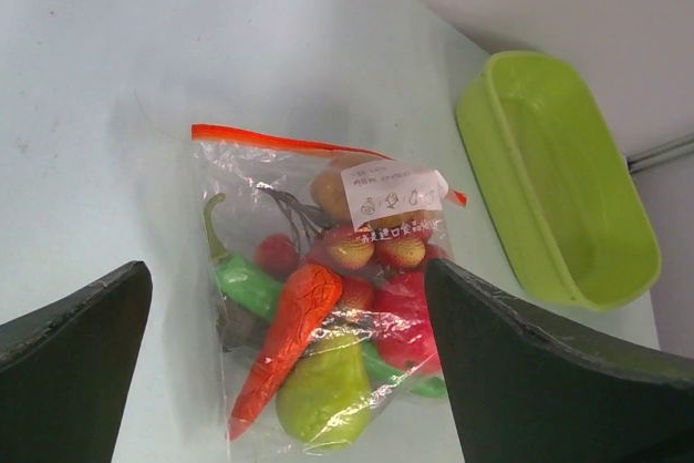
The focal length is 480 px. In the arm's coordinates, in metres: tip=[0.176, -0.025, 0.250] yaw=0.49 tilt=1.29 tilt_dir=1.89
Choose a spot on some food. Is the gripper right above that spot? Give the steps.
Food: pixel (321, 404)
Spot straight below the gripper: (121, 346)
Error right in the image: about 0.127 m
Error up in the image: about -0.040 m
Image right, in the arm's axes = (cos(yaw), sin(yaw)) = (cos(0.49), sin(0.49)) = (0.882, 0.471)
Image up, in the arm's axes = (-sin(yaw), cos(yaw)) = (-0.471, 0.882)
Move = error right * image right + error up * image up = 0.127 * (0.882, 0.471) + (-0.040) * (-0.471, 0.882) = (0.131, 0.025) m
New position = tip + move = (0.176, -0.025) + (0.131, 0.025) = (0.307, 0.000) m
Length of the move = sqrt(0.131^2 + 0.025^2) = 0.133 m
Lined up (within 0.02 m)? 0.133 >= 0.02, so no
